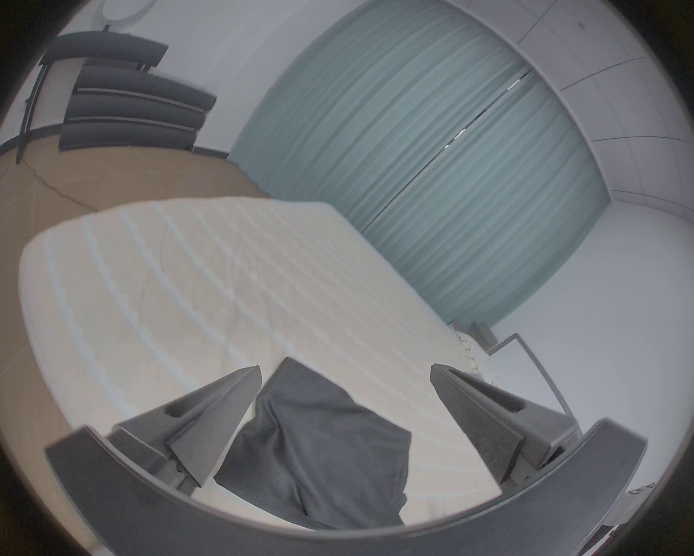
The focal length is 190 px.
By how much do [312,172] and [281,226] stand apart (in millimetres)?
1186

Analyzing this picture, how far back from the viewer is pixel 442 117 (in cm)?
110.9

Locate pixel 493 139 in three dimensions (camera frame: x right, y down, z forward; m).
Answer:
(1.222, -1.150, 1.071)

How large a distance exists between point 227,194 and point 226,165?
1.952 ft

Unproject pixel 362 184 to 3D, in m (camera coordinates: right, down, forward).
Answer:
(0.136, -0.787, 1.466)

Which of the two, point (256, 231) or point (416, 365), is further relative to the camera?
point (416, 365)

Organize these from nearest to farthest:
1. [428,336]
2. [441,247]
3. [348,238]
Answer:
1. [428,336]
2. [348,238]
3. [441,247]

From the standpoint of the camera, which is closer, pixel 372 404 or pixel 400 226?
pixel 372 404

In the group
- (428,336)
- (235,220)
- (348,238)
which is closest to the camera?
(235,220)

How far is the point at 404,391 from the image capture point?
456mm

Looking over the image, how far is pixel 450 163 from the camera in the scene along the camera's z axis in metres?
1.25

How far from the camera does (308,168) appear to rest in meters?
1.50

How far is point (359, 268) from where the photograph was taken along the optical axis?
849 millimetres

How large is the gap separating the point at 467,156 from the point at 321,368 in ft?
5.82

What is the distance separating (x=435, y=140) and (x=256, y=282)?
1.65 m

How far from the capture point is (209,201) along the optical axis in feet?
1.31

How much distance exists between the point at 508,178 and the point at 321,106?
170.7cm

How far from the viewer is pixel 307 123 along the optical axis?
133.2 centimetres

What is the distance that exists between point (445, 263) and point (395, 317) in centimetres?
110.9

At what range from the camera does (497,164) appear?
114.9 centimetres

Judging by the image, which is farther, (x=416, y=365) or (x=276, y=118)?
(x=276, y=118)

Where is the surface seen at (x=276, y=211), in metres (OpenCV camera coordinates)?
(-0.257, -0.245, 0.643)

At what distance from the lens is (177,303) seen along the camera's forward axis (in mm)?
212
